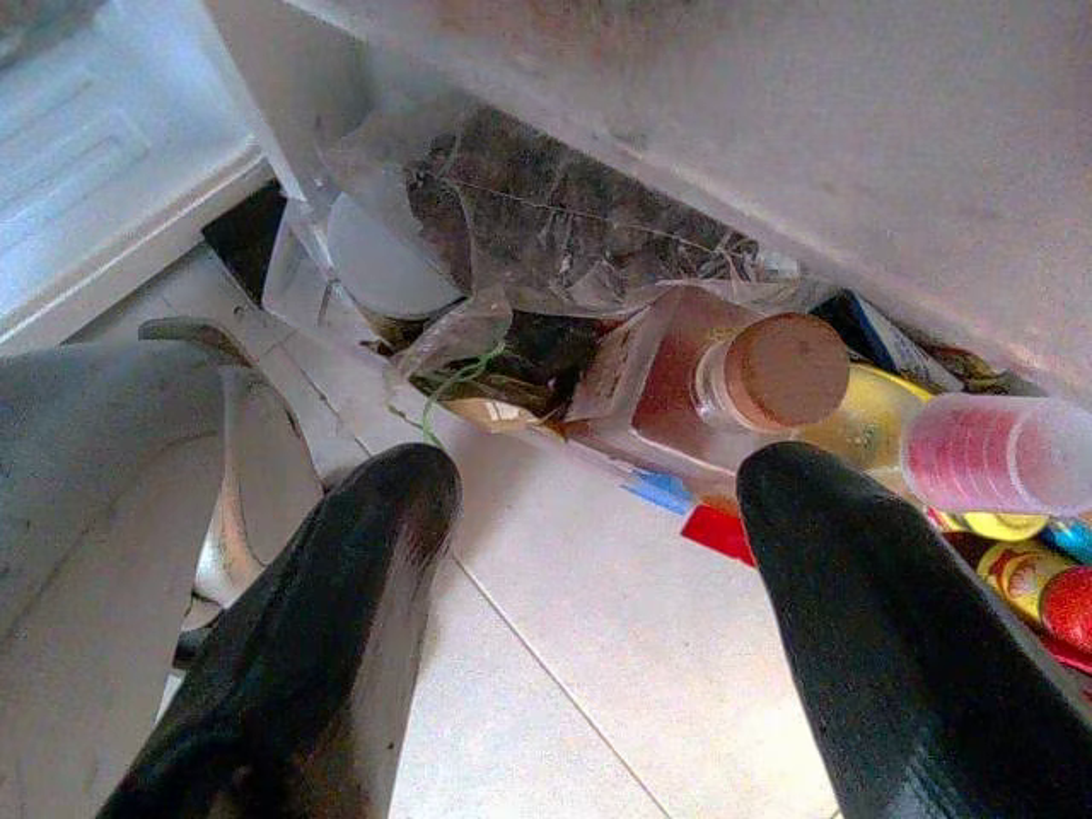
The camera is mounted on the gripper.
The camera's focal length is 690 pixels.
How wide does the tan cap measure, in centimeters? -> Around 3.4 cm, I'd say.
The tan cap — depth, in centimeters? -> Approximately 18.9 cm.
